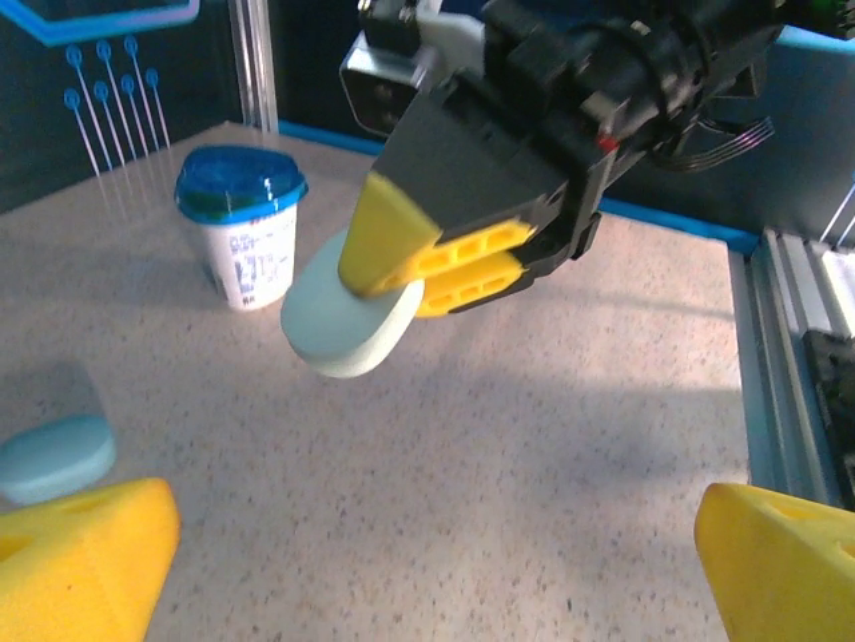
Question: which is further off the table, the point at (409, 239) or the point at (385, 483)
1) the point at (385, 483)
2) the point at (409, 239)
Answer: 2

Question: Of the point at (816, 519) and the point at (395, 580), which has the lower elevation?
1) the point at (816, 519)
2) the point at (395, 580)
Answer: 2

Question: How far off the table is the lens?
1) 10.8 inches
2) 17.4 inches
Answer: 1

